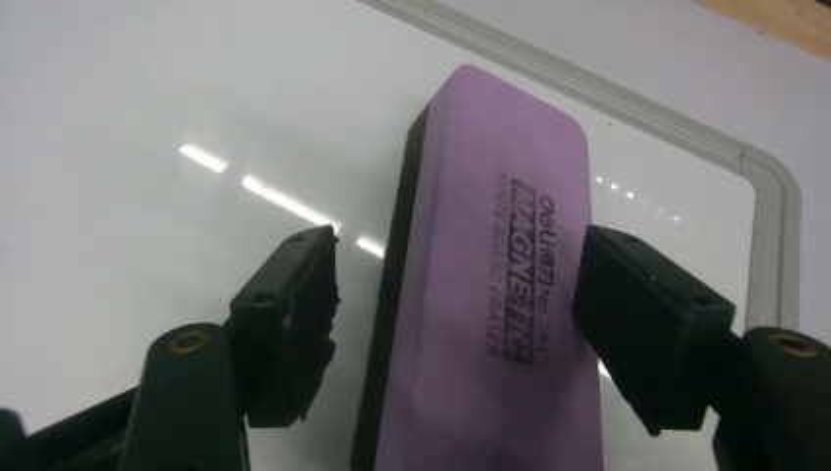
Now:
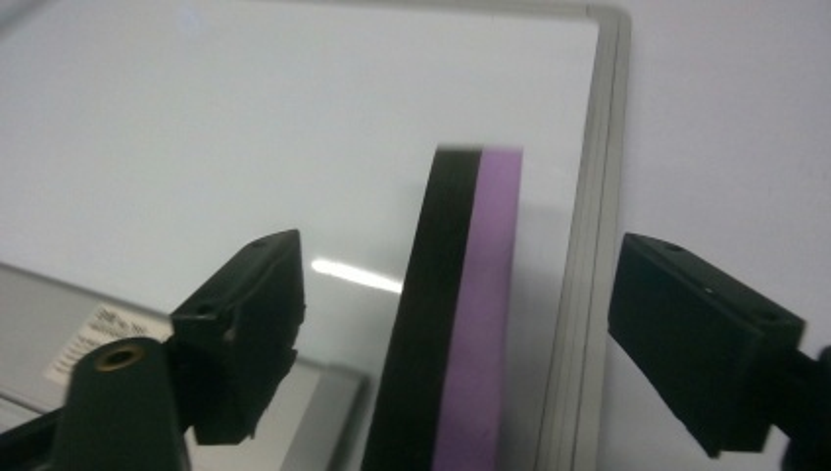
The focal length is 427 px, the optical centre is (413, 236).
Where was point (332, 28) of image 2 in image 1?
[362, 58]
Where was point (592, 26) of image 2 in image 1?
[747, 183]
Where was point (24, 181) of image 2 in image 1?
out of view
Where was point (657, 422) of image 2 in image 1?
out of view
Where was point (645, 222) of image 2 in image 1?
out of view
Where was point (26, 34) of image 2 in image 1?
out of view
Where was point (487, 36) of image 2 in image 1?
[598, 155]
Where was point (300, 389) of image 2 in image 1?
out of view
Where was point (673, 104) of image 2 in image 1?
out of view
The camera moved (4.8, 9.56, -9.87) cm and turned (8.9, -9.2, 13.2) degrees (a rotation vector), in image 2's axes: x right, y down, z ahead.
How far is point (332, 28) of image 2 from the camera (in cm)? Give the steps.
In image 1: (362, 58)
Lens distortion: small
Without the rotation = (362, 58) rotated by (-8.9, 9.2, -13.2) degrees = (402, 140)
Parallax in y = 140 - 28 = 112 px
Pixels from centre = 140 - 236 = -96 px
Depth = (focal length · move down - pixels from centre · move ahead) / parallax = (427 · 9.56 - (-96) · (-9.87)) / 112 = (4082.12 - 947.52) / 112 = 3134.6 / 112 = 28.0 cm
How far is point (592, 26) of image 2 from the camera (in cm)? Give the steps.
In image 1: (747, 183)
Lens distortion: small
Without the rotation = (747, 183) rotated by (-8.9, 9.2, -13.2) degrees = (847, 153)
Parallax in x = 847 - 592 = 255 px
Pixels from centre = 847 - 413 = 434 px
Depth = (focal length · move right - pixels from centre · move ahead) / parallax = (427 · 4.8 - 434 · (-9.87)) / 255 = (2049.6 - (-4283.58)) / 255 = 6333.18 / 255 = 24.8 cm
